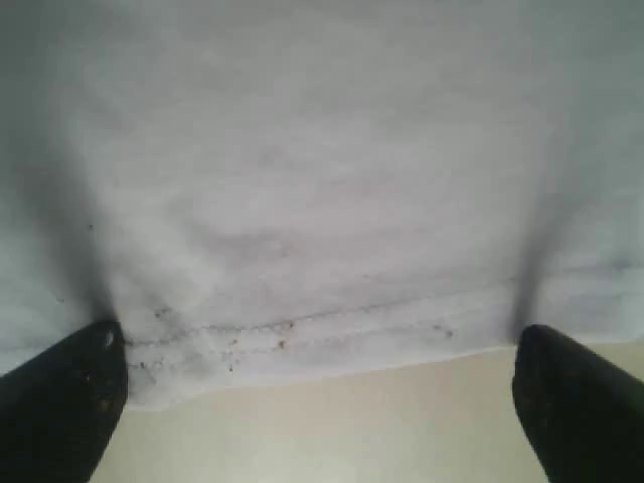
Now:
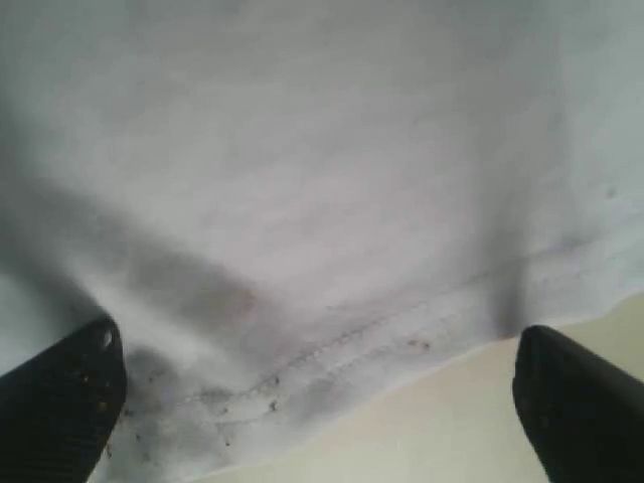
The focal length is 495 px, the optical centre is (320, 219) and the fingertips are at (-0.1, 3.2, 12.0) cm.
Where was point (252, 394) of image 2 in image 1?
[264, 330]
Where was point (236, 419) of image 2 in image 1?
[245, 349]
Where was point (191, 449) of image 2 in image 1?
[196, 372]
